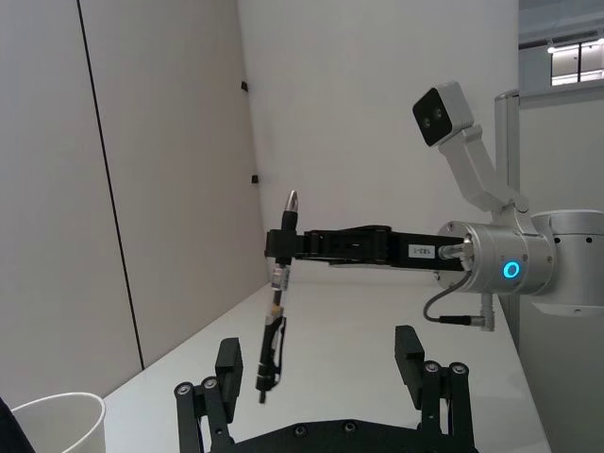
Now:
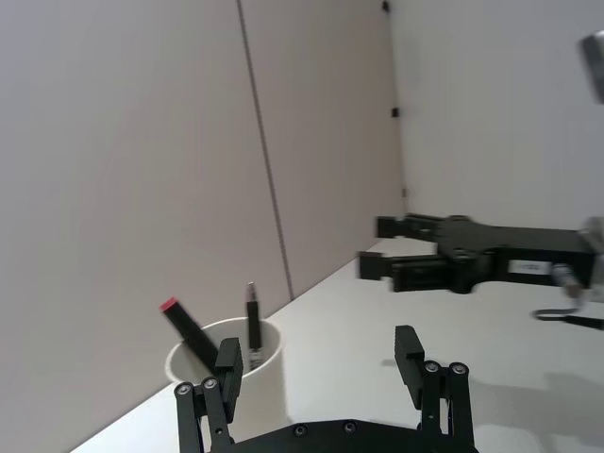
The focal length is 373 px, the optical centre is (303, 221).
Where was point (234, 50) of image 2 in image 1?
[82, 110]
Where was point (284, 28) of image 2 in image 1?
[140, 95]
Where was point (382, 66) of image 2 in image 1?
[242, 137]
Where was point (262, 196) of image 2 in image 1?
[110, 258]
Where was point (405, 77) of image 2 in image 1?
[263, 148]
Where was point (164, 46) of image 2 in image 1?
out of view
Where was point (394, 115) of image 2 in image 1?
[254, 181]
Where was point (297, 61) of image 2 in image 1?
[154, 126]
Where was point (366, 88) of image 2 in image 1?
[226, 155]
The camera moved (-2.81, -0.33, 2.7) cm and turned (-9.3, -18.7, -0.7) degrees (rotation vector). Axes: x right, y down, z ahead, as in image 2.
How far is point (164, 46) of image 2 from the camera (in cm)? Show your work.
Match in image 1: out of view, so can't triangulate
Depth ≈ 39.3 cm
